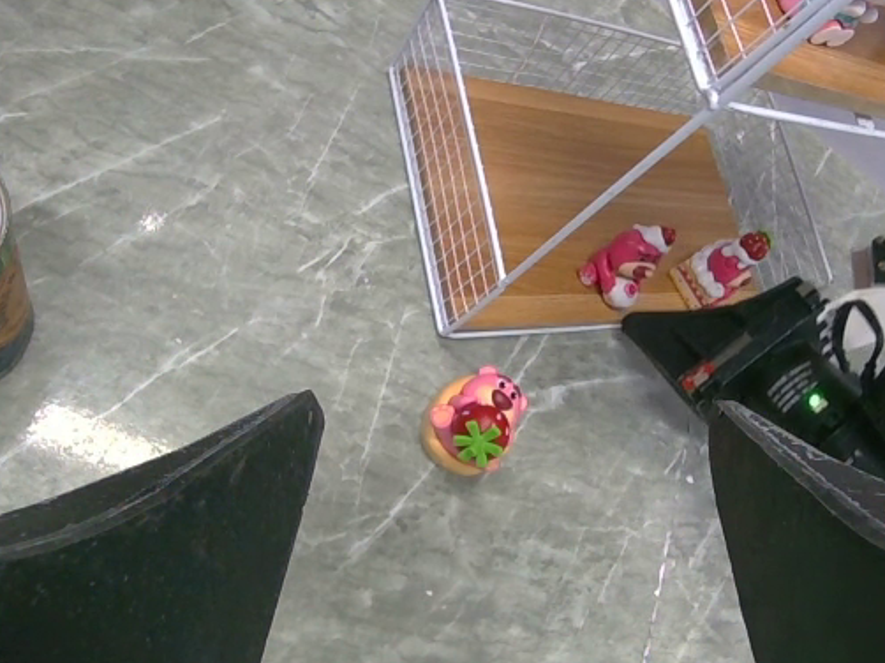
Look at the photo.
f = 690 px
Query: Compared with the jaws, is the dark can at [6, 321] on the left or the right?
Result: left
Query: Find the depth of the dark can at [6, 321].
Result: roughly 26.9 cm
